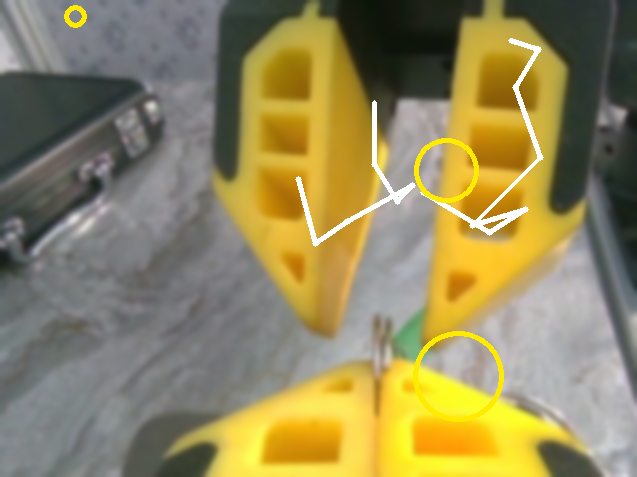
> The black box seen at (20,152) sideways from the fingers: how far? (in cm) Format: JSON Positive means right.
{"right_cm": -27.9}
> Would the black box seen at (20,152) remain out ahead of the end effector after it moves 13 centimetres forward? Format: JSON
{"value": true}
